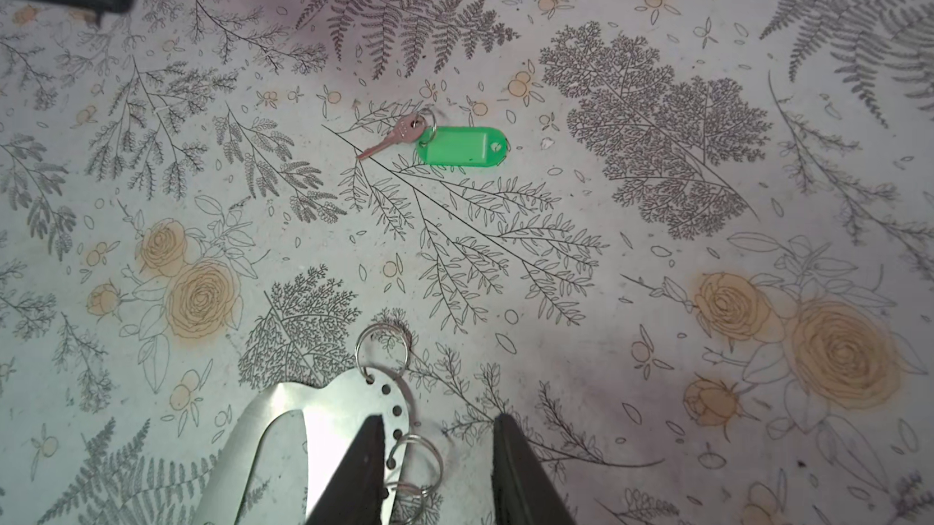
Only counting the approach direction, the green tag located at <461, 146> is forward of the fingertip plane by 137 millimetres.
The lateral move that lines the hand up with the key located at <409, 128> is 14 millimetres left.
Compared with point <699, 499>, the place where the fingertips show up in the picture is higher.
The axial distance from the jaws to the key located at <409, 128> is 149 millimetres.
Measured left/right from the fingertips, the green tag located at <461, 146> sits 15 millimetres right.
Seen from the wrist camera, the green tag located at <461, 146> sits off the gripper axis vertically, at 31 millimetres up.
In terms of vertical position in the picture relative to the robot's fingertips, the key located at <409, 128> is further up.
